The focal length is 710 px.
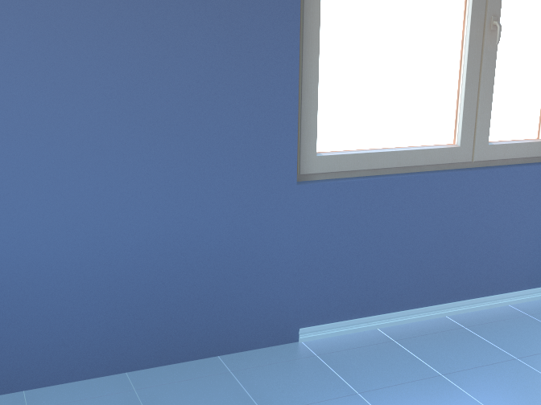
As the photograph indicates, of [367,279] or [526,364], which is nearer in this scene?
[526,364]

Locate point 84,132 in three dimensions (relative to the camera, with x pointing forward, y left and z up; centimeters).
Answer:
(258, 67, 25)

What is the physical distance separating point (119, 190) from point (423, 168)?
1405mm

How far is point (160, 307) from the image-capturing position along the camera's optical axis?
112 inches

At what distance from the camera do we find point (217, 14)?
2.67m

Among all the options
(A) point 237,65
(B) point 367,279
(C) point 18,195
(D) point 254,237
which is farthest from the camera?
(B) point 367,279

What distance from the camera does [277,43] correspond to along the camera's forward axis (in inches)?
110

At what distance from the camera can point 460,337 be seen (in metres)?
3.21

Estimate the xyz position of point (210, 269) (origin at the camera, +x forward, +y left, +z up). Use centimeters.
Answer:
(289, 24, -27)

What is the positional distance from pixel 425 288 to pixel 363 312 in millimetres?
343

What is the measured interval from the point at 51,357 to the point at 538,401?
1.85 meters

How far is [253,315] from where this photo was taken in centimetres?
302

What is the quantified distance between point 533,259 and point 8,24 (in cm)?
266

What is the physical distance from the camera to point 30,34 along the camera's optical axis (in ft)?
7.99

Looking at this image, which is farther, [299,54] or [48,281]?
[299,54]

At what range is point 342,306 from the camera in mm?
3195

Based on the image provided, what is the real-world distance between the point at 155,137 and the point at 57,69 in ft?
1.37

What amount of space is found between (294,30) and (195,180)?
70 centimetres

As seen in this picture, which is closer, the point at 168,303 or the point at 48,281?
the point at 48,281

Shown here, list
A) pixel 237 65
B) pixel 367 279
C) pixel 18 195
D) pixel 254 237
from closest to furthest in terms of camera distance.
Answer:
pixel 18 195 → pixel 237 65 → pixel 254 237 → pixel 367 279

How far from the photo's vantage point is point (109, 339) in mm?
2789

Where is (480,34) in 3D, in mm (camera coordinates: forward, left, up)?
(3207, -939, 754)

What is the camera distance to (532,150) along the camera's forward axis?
349cm
